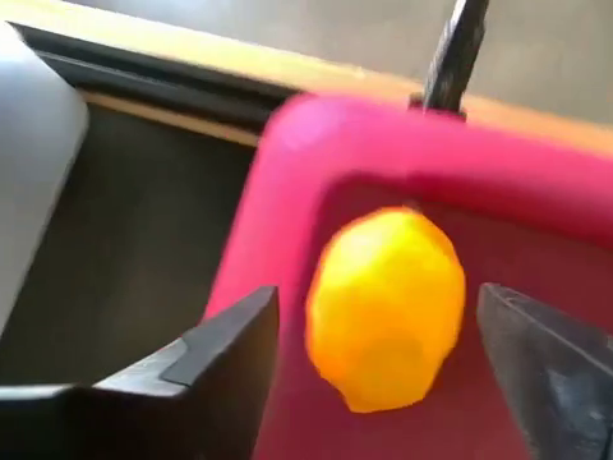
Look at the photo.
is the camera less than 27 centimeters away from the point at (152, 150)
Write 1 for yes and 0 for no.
1

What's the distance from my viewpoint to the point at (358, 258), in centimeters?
Approx. 13.4 centimeters

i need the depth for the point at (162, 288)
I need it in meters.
Approx. 0.202 meters

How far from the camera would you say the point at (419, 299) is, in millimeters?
Approx. 134 millimeters

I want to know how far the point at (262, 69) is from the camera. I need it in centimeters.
Approx. 19.7 centimeters

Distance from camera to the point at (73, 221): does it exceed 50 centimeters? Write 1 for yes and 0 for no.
0

